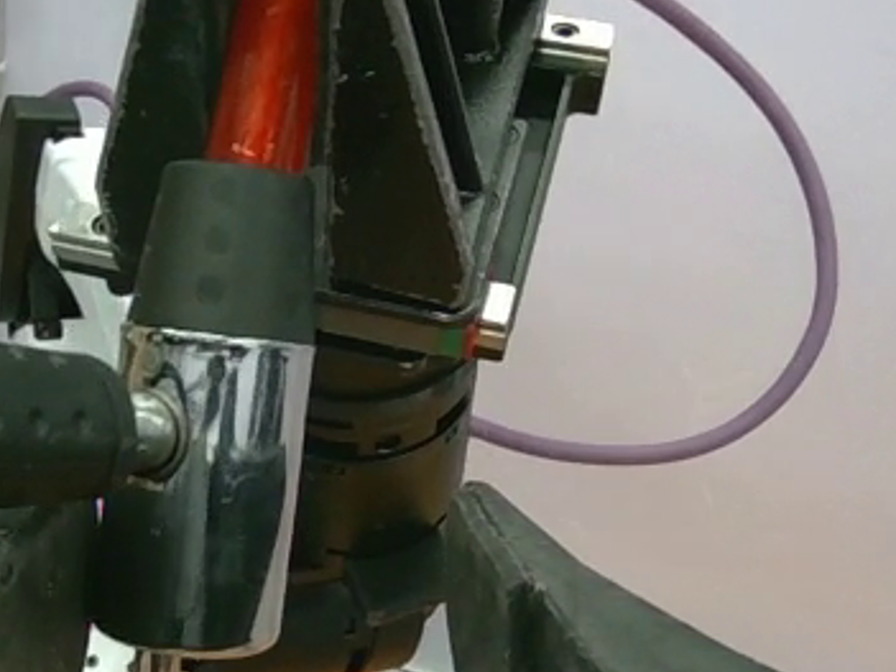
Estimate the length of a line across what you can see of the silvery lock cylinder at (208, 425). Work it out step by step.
Real size ≈ 5.9 cm
Edge pixels: (180, 653), (241, 167)
Apparent size = √((241 - 180)² + (653 - 167)²) = 490 px
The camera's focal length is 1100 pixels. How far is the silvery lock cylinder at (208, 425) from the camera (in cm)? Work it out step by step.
Depth = focal length × real size / apparent size = 1100 × 5.9 / 490 = 13.2 cm
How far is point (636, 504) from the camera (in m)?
0.724
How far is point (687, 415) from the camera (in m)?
0.686
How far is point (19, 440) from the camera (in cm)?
10.8
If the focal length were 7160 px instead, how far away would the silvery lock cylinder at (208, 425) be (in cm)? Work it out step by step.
Depth = focal length × real size / apparent size = 7160 × 5.9 / 490 = 86.2 cm
